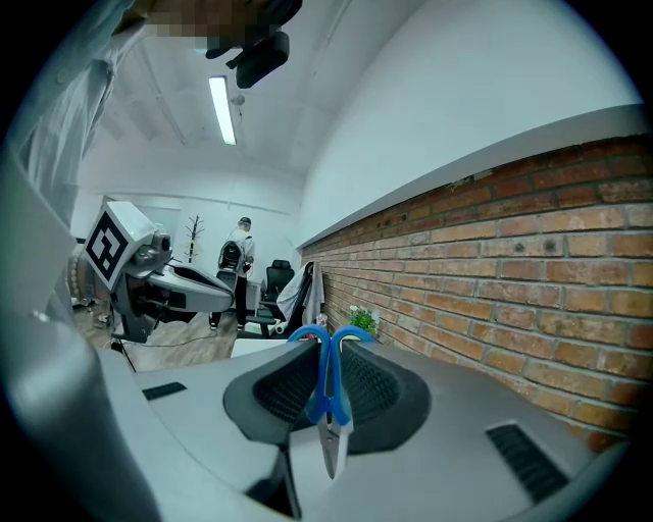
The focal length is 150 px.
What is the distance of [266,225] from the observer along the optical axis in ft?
9.620

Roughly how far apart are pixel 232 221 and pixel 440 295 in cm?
330.7

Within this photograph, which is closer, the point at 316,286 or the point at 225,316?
the point at 316,286

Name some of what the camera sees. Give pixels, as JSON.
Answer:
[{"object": "blue-handled scissors", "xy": [327, 393]}]

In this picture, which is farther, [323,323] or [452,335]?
[323,323]

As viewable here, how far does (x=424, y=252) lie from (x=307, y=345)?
2.020 ft

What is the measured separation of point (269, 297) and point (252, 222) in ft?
4.945

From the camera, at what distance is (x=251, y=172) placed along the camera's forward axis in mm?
2801

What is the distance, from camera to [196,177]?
2.367m

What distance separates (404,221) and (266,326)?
1227 mm

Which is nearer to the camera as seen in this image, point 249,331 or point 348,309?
point 348,309

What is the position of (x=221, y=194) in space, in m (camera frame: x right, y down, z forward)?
(-2.142, -1.371, 2.590)

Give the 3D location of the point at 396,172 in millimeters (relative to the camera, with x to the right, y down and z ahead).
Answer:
(282, -369, 550)

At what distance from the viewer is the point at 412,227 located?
62.9 cm

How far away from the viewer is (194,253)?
239.4cm

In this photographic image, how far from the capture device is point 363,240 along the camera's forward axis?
100.7 centimetres

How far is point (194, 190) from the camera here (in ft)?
7.764

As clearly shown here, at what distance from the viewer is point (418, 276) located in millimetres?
566
